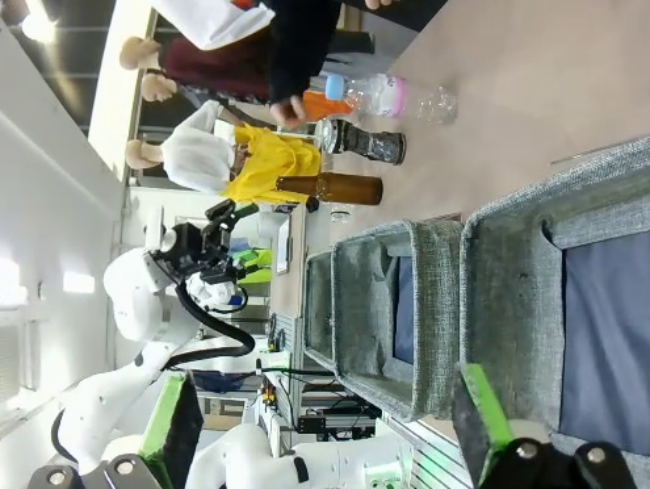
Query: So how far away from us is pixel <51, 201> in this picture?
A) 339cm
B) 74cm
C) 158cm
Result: A
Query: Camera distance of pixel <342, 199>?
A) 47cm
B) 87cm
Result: B
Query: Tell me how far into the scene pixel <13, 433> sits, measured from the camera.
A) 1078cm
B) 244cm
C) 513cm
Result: B
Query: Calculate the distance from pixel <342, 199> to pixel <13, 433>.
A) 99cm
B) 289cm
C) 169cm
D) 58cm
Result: B
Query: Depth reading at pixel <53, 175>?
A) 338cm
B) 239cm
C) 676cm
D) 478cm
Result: A
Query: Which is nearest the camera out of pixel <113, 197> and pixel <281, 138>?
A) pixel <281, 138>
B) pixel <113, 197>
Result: A
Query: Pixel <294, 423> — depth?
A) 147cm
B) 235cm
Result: B
